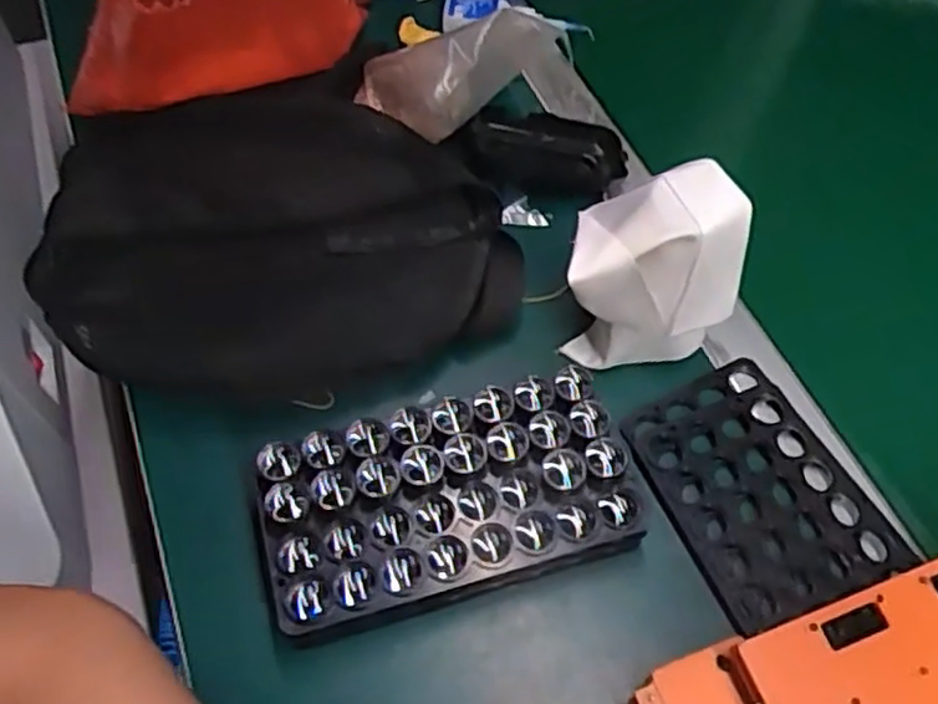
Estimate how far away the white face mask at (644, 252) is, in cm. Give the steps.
Edges: (677, 165), (677, 361)
Actual span ≈ 11.4 cm
Apparent span = 361 − 165 = 196 px
Focal length ≈ 810 px
Depth = focal length × actual span ÷ apparent span = 810 × 11.4 ÷ 196 = 47.1 cm
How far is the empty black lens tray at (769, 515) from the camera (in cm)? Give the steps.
Edges: (695, 379), (831, 603)
Actual span ≈ 15.1 cm
Apparent span = √((831 − 695)² + (603 − 379)²) = 262 px
Depth = focal length × actual span ÷ apparent span = 810 × 15.1 ÷ 262 = 46.7 cm
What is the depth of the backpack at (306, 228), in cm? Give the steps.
Edges: (28, 294), (498, 199)
Actual span ≈ 30.9 cm
Apparent span = √((498 − 28)² + (294 − 199)²) = 480 px
Depth = focal length × actual span ÷ apparent span = 810 × 30.9 ÷ 480 = 52.1 cm
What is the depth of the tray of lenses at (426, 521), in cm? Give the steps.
Edges: (260, 551), (627, 449)
Actual span ≈ 20.4 cm
Apparent span = √((627 − 260)² + (551 − 449)²) = 381 px
Depth = focal length × actual span ÷ apparent span = 810 × 20.4 ÷ 381 = 43.4 cm
